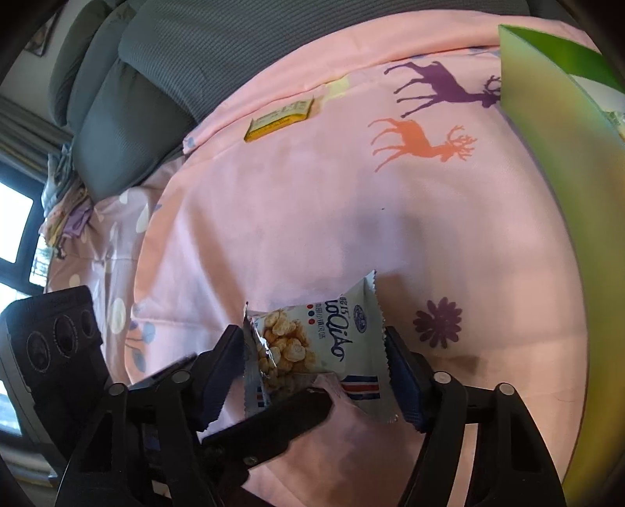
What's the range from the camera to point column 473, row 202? approx. 0.111 meters
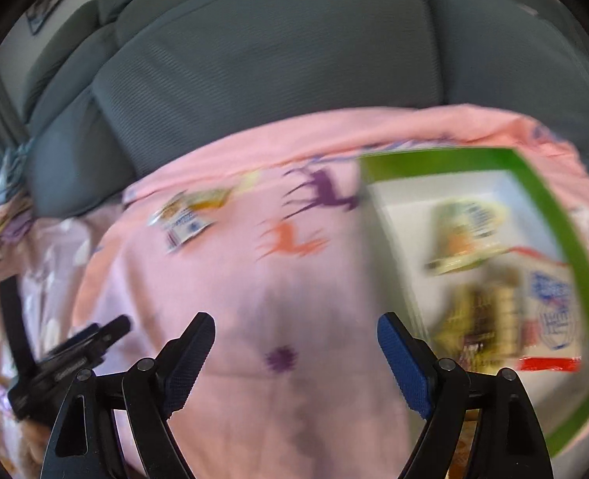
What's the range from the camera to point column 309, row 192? approx. 0.294 meters
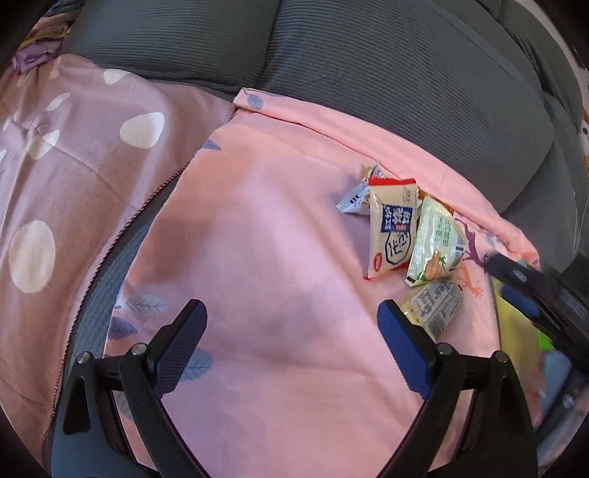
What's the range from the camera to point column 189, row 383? approx. 0.113 meters
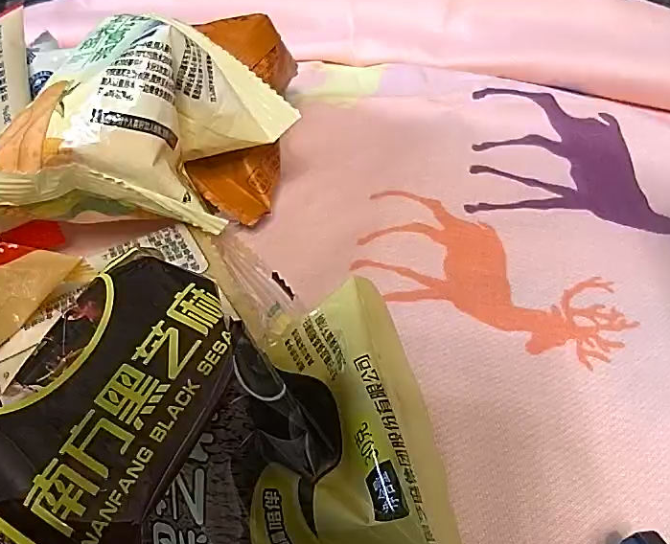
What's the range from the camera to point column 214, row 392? approx. 0.090 meters
